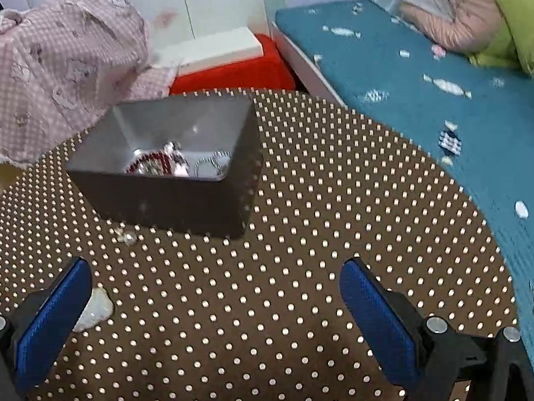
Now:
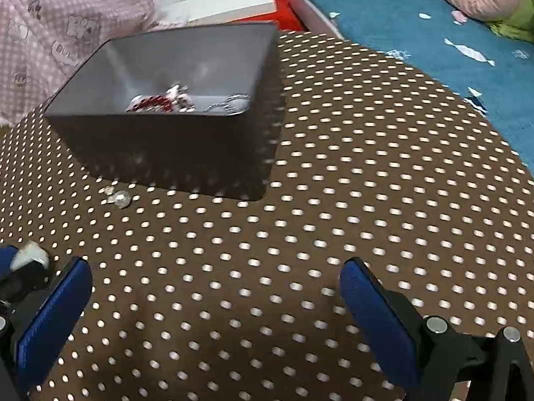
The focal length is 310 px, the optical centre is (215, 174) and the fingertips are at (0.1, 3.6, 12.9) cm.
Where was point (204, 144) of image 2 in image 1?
[196, 197]
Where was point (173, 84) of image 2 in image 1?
[169, 141]
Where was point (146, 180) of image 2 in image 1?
[149, 223]
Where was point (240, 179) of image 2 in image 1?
[223, 223]
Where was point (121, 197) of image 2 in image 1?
[129, 237]
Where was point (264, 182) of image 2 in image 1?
[243, 225]
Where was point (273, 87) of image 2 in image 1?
[251, 146]
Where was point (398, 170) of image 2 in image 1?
[358, 216]
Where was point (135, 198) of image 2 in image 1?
[140, 238]
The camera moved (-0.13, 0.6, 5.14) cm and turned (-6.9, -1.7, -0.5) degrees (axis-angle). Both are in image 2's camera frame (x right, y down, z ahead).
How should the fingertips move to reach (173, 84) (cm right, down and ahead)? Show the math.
In image 1: (169, 141)
Lens distortion: too large to triangulate
Estimated depth ≈ 25.2 cm
Right of the camera ≈ -3.5 cm
Down from the camera ≈ -7.5 cm
From the fingertips = (right, down, depth) - fingertips = (-3.5, -7.5, 25.2) - (0.1, 3.6, 12.9) = (-3.6, -11.1, 12.3) cm
Between the fingers? no
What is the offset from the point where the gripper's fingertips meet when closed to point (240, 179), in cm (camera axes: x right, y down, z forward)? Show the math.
In image 1: (223, 223)
Lens distortion: small
With the camera's turn undone = (223, 223) rotated by (6.9, 1.7, 0.5) degrees = (232, 185)
Parallax in x = 232 - 240 = -8 px, too small to triangulate
Estimated depth ≈ 16.9 cm
Right of the camera = (x - centre x) · depth / focal length = (240 - 215) · 16.9 / 310 = 1.4 cm
Down from the camera = (y - centre y) · depth / focal length = (179 - 174) · 16.9 / 310 = 0.3 cm
From the fingertips = (right, down, depth) - fingertips = (1.4, 0.3, 16.9) - (0.1, 3.6, 12.9) = (1.3, -3.3, 4.0) cm
Between the fingers? no
